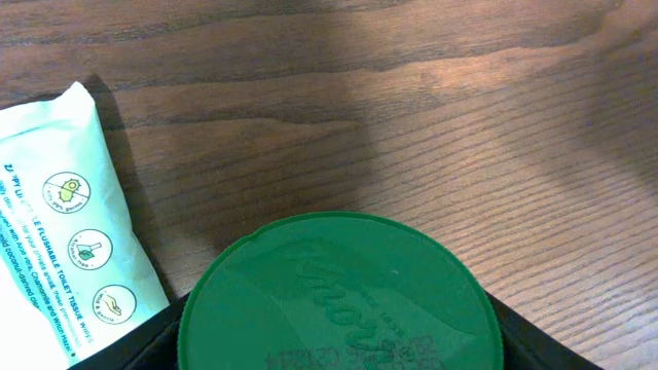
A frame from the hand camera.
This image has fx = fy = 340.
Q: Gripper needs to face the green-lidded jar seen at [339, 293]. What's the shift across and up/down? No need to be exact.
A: Correction is 0 cm to the right and 2 cm up.
